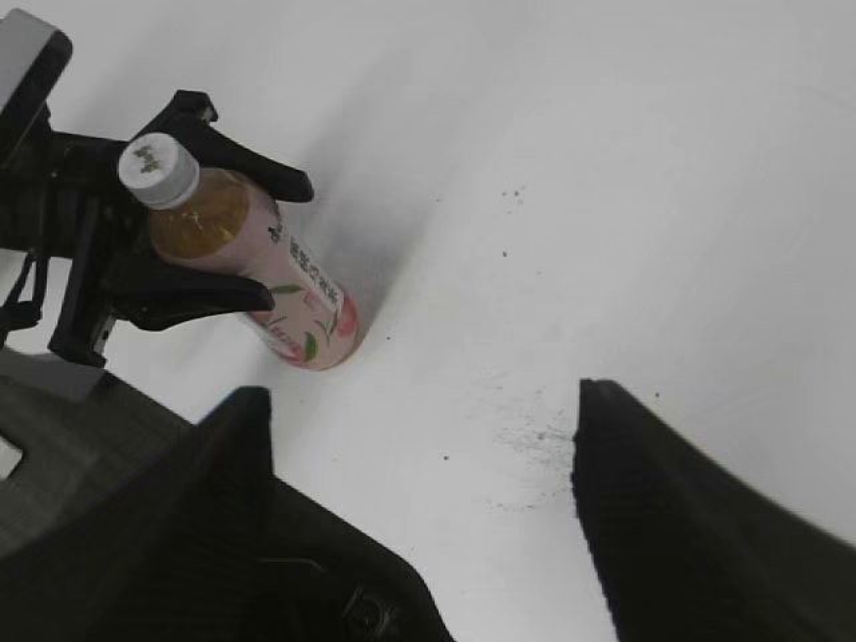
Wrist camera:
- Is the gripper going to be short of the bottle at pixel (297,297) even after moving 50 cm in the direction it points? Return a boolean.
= false
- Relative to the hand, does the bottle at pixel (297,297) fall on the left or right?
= left
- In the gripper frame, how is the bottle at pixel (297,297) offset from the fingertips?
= 6.8 cm to the left, 8.2 cm down, 24.2 cm forward
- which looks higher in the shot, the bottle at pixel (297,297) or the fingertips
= the bottle at pixel (297,297)
